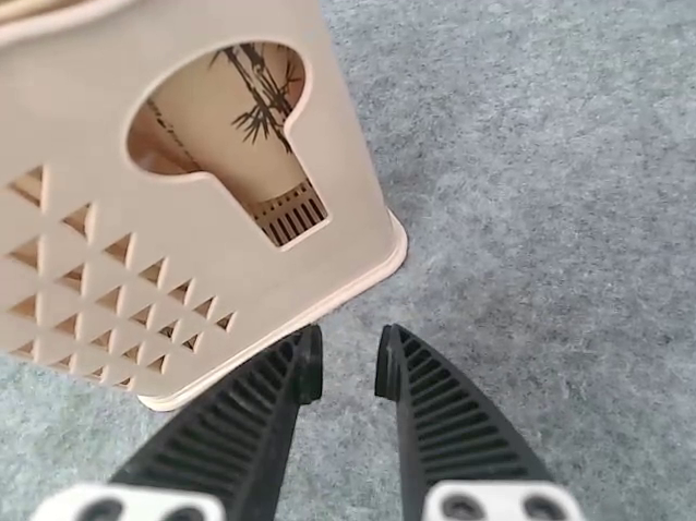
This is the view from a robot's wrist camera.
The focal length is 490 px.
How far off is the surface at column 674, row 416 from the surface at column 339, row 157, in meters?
0.143 meters
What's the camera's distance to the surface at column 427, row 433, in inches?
3.8 inches
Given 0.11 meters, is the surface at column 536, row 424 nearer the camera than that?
No
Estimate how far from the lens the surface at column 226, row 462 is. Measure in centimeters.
8.4 centimeters
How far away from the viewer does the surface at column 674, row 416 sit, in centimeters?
16.6 centimeters
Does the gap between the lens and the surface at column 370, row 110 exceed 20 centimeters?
Yes
